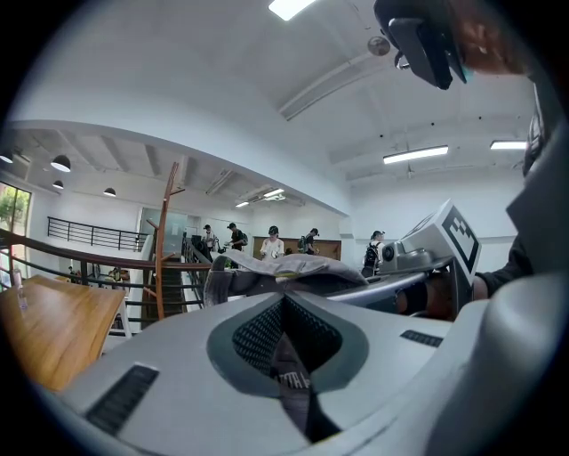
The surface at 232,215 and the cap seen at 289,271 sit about 6.26 meters from each other.
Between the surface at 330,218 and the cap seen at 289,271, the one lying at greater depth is the surface at 330,218.
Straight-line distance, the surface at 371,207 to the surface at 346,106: 2.57 meters.
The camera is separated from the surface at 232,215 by 5.86 meters.
